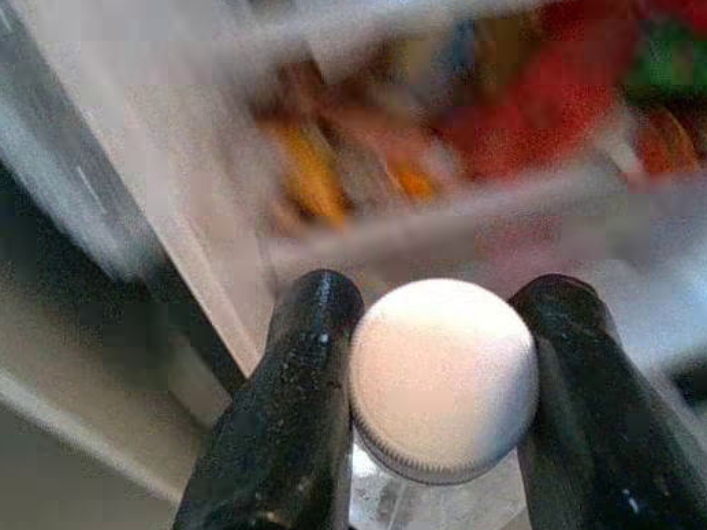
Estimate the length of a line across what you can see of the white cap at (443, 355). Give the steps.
Physical span ~ 2.9 cm
Opposite edges: (443, 279), (443, 482)
Apparent span = 482 - 279 = 203 px
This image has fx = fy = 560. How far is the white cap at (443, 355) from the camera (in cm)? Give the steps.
Distance = focal length * physical span / apparent span = 560 * 2.9 / 203 = 8.0 cm
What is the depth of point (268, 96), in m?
0.429
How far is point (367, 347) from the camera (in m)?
0.082
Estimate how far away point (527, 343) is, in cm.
8.2
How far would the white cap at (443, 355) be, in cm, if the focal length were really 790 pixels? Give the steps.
Distance = focal length * physical span / apparent span = 790 * 2.9 / 203 = 11.3 cm
